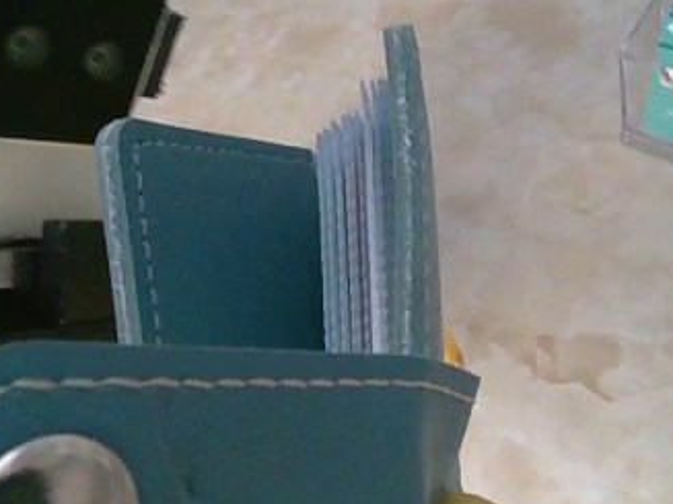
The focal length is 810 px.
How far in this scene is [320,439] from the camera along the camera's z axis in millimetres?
65

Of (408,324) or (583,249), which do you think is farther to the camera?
(583,249)

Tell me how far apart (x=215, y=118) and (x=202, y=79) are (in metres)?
0.056

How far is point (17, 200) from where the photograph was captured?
0.638 feet

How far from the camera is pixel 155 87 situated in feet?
0.642

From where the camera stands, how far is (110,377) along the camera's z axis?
0.182 feet

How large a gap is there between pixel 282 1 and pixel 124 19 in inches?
18.59

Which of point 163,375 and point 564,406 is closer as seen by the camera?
point 163,375

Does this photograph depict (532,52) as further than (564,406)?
Yes

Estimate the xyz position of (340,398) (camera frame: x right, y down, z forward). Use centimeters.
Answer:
(0.0, 1.2, 6.7)

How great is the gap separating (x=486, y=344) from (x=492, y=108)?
147 mm

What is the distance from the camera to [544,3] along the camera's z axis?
0.469 meters

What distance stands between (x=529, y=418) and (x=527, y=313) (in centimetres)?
5.0

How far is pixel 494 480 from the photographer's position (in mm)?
330

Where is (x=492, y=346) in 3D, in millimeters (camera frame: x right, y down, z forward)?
(71, 43, 364)

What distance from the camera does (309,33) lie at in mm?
585

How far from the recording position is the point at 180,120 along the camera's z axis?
615 millimetres

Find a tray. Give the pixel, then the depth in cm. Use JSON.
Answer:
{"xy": [647, 85], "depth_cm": 35.9}
